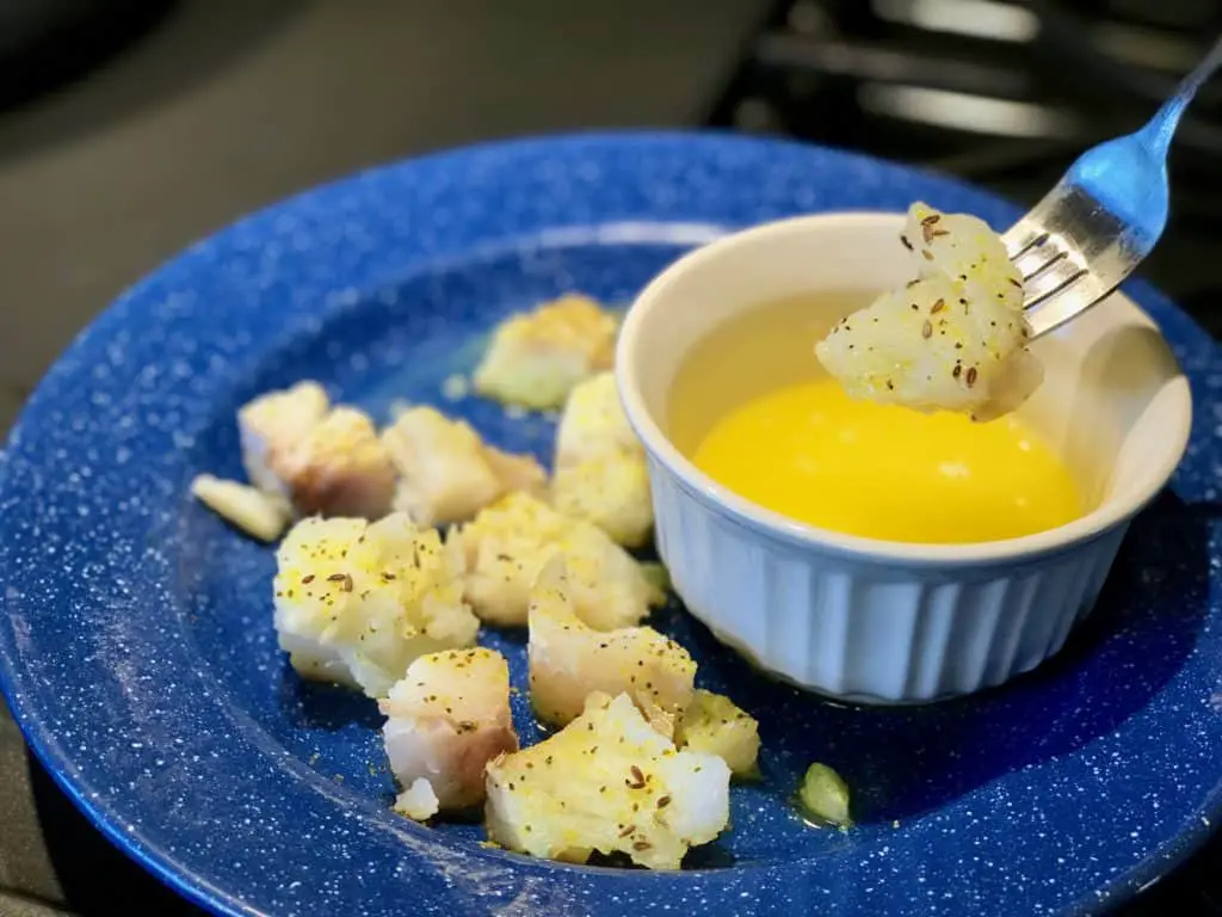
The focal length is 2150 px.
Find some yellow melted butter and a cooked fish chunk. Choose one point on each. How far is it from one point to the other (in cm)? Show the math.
Yellow melted butter: at (886, 467), depth ≈ 37.2 cm
Cooked fish chunk: at (606, 793), depth ≈ 31.9 cm
Difference across the image ≈ 6.8 cm
Depth difference = 37.2 - 31.9 = 5.3 cm
Total distance = √(difference across the image² + depth difference²) = √(6.8² + 5.3²) = 8.6 cm
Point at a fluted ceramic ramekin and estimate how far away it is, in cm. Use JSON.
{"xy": [870, 579], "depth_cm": 33.1}
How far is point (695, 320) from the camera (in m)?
0.378
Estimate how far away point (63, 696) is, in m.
0.334
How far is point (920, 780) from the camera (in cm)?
34.0
